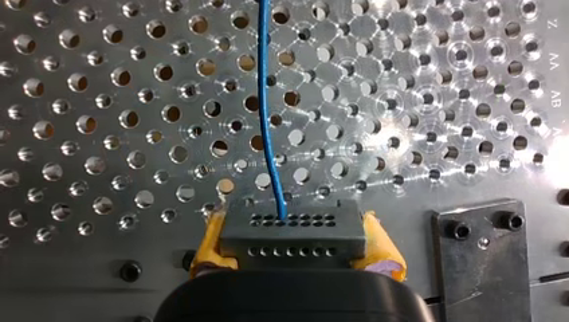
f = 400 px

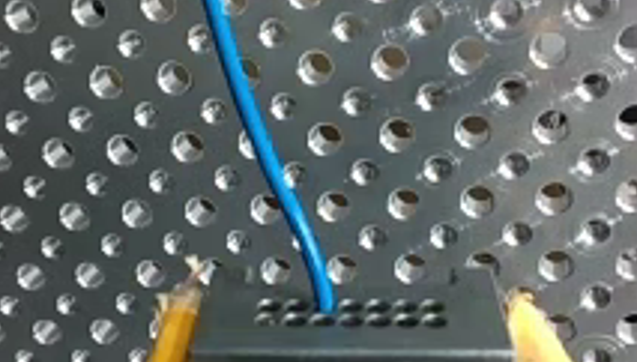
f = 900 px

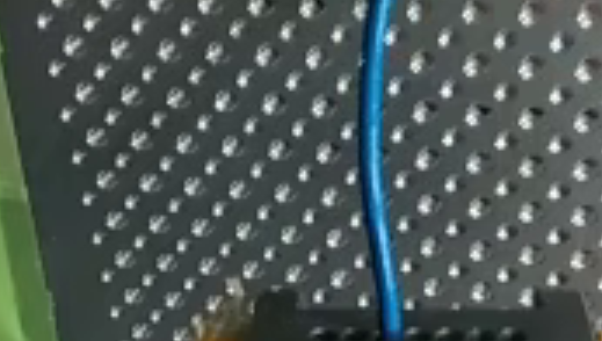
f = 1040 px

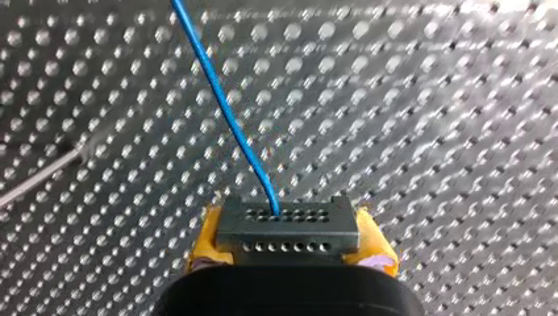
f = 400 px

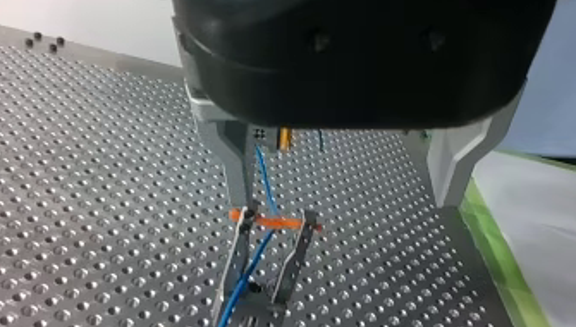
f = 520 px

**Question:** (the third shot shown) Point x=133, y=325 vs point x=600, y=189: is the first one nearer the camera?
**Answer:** No

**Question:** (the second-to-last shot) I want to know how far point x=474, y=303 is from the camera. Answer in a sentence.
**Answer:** The camera's distance to point x=474, y=303 comes out to 12.1 inches.

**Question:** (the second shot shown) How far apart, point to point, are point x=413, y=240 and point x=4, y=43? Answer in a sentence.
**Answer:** The distance separating point x=413, y=240 and point x=4, y=43 is roughly 5.0 inches.

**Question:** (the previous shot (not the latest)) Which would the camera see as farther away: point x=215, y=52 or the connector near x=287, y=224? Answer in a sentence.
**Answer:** In terms of distance to the camera, between point x=215, y=52 and the connector near x=287, y=224 the larger belongs to point x=215, y=52.

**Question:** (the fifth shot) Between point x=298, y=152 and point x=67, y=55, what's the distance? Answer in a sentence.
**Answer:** The direct distance between point x=298, y=152 and point x=67, y=55 works out to 13.0 inches.

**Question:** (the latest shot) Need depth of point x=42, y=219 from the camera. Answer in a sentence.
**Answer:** The scene depth at point x=42, y=219 is 16.4 inches.

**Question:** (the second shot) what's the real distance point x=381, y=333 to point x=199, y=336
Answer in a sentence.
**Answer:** The estimated distance from point x=199, y=336 to point x=381, y=333 is 1.0 inches.

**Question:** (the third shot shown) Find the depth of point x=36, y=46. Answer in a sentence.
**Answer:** Measured from the camera, point x=36, y=46 is 16.9 inches away.

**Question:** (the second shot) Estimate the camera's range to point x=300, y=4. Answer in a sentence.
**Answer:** The camera is separated from point x=300, y=4 by 9.2 inches.

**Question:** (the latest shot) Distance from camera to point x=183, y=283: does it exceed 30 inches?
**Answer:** No

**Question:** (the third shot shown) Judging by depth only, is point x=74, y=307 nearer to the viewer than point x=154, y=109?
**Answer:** No

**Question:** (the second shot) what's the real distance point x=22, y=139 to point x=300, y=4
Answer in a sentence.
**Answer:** From point x=22, y=139 to point x=300, y=4 it is 3.7 inches.

